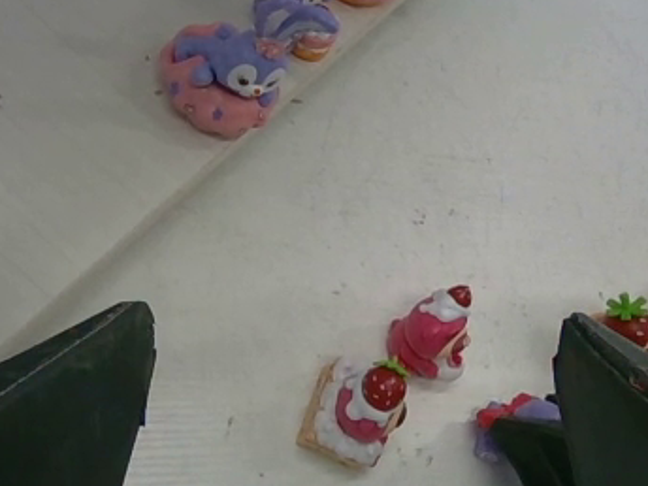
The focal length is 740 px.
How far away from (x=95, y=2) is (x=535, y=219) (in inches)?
12.34

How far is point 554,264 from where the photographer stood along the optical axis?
502mm

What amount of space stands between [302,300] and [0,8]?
8.35 inches

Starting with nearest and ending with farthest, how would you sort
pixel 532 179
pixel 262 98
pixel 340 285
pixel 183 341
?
pixel 262 98 → pixel 183 341 → pixel 340 285 → pixel 532 179

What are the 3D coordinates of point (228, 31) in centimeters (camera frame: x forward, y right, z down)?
(35.8, -4.5, -10.1)

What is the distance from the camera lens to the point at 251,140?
1.502 feet

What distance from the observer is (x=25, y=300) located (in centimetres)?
31.1

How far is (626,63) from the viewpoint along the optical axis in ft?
2.052

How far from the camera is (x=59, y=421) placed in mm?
110

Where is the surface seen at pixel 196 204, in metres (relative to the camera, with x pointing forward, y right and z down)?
(0.427, -0.072, -0.022)

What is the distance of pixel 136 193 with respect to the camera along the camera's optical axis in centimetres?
34.6

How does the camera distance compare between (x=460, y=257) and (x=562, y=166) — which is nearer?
(x=460, y=257)

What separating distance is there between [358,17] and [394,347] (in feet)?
0.638

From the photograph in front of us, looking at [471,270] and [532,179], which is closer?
[471,270]

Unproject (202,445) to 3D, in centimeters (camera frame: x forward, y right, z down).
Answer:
(37.5, -6.0, 10.1)

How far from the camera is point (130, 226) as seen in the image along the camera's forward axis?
0.339 m

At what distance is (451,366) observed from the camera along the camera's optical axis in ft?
1.359

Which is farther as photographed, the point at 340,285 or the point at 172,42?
the point at 340,285

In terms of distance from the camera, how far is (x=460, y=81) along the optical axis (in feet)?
1.779

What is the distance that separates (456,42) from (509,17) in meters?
0.067

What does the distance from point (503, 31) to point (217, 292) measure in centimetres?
33.1

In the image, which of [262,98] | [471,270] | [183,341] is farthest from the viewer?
[471,270]

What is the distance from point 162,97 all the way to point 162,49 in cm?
2.3
